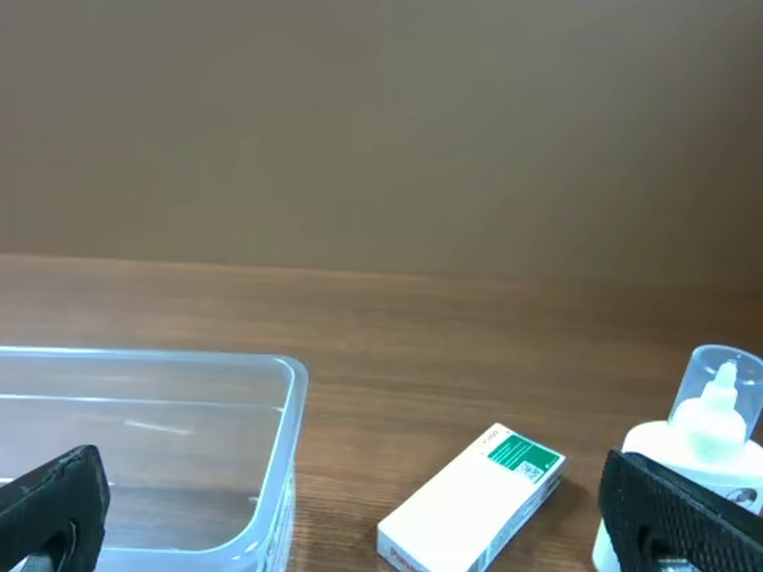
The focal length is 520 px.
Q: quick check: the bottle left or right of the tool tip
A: Right
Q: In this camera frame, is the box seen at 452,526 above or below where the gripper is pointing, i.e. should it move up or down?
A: Down
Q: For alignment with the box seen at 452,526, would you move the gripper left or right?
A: Right
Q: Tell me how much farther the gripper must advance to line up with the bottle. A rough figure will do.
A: 10 cm
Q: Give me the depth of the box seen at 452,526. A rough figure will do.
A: 28 cm
